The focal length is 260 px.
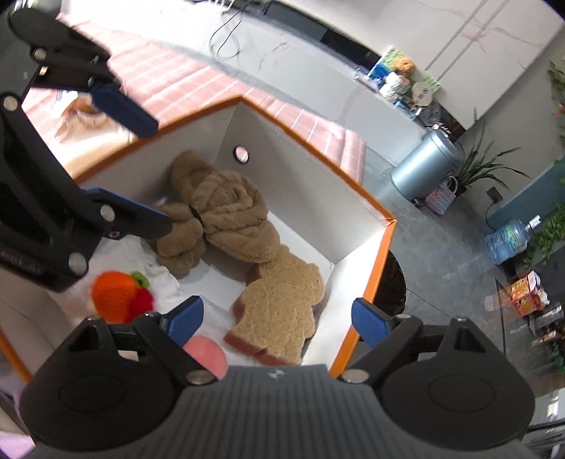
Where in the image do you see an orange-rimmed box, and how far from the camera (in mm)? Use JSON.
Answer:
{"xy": [310, 148], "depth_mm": 257}

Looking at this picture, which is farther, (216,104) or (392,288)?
(392,288)

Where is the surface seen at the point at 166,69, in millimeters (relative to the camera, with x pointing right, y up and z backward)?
(-227, 340, -415)

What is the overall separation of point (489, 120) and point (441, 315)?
129.4 centimetres

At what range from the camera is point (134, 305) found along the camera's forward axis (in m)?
0.18

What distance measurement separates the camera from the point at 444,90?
1.20 meters

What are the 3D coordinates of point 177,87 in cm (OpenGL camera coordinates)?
(-18.6, 27.5, -39.6)

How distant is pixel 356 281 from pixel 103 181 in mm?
231

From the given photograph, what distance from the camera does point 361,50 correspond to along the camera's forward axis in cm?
123.8

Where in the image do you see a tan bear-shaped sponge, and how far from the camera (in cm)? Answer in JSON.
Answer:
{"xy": [279, 307], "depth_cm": 23.3}

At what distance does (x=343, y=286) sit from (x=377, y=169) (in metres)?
1.32

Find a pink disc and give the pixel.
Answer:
(207, 353)

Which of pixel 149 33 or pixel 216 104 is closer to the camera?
pixel 216 104

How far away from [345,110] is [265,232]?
1.37m

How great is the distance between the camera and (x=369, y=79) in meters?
1.30

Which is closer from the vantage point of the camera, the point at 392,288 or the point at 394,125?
the point at 392,288

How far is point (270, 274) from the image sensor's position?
25.0cm

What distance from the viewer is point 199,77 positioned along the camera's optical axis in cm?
43.6

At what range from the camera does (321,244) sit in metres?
0.32

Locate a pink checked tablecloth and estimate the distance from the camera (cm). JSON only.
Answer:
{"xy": [177, 77], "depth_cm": 41.1}

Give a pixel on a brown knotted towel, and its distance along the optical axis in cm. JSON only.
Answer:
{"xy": [219, 219], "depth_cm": 23.5}

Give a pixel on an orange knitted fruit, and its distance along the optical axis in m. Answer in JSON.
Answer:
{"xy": [113, 293], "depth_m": 0.168}

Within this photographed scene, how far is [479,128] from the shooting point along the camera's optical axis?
4.135ft
